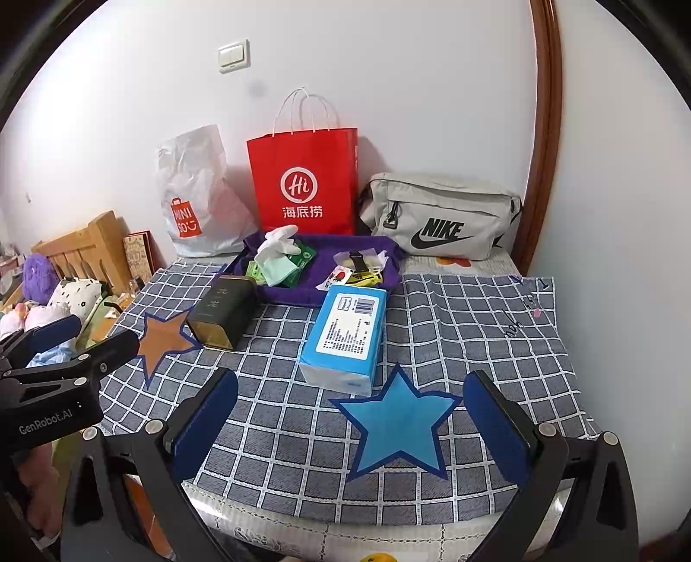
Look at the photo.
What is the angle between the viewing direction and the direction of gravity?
54°

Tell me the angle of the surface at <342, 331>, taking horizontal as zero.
1°

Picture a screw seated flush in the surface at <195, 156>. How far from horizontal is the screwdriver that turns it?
5°

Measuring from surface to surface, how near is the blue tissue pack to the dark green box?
12.7 cm

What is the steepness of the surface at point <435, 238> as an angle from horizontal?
85°

